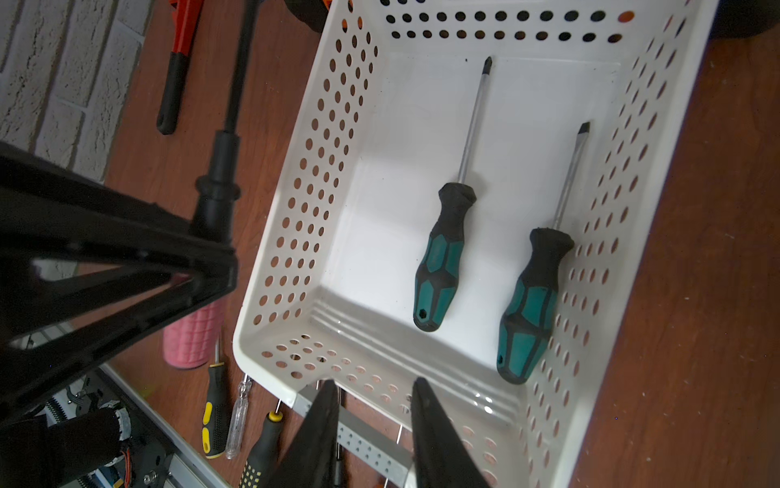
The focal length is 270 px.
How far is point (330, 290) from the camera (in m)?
0.266
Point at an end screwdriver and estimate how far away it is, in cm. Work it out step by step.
Pixel: (437, 271)
Opposite edges: (439, 190), (476, 198)
Apparent span = sqrt((476 - 439)^2 + (198 - 190)^2) = 38 px
Real span: about 2.8 cm
Depth = focal length * real span / apparent span = 270 * 2.8 / 38 = 19.9 cm
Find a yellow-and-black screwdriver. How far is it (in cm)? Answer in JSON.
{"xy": [215, 414], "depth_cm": 28.7}
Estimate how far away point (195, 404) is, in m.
0.324
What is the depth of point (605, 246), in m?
0.143
